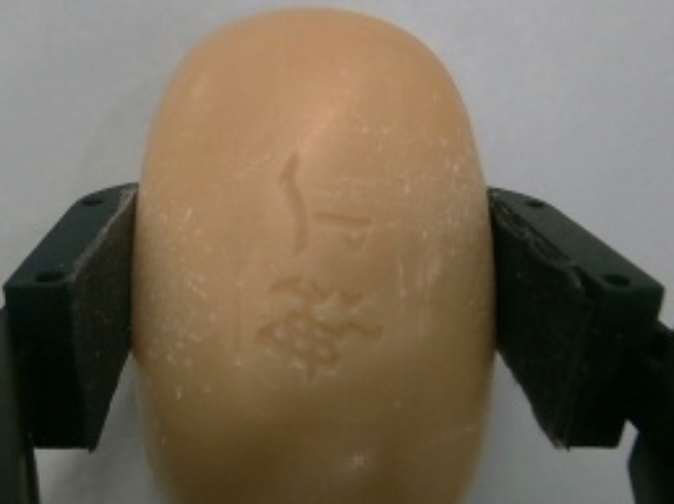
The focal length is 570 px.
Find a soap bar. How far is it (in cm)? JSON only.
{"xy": [314, 278], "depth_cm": 7.8}
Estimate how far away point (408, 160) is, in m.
0.08
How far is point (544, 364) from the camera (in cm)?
8.1
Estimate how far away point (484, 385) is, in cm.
8.6
